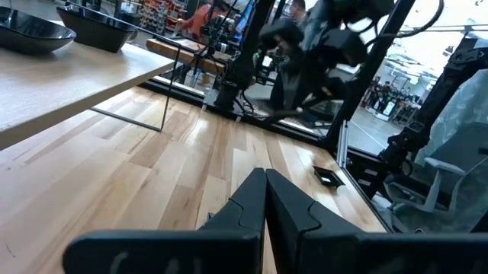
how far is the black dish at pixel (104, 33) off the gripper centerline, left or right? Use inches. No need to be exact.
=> Maybe 8 inches left.
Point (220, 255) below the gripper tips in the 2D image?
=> Yes.
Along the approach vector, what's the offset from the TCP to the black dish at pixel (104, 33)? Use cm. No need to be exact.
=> 27 centimetres in the pointing direction.
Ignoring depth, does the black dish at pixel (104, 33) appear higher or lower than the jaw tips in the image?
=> In the image, the black dish at pixel (104, 33) appears higher than the jaw tips.
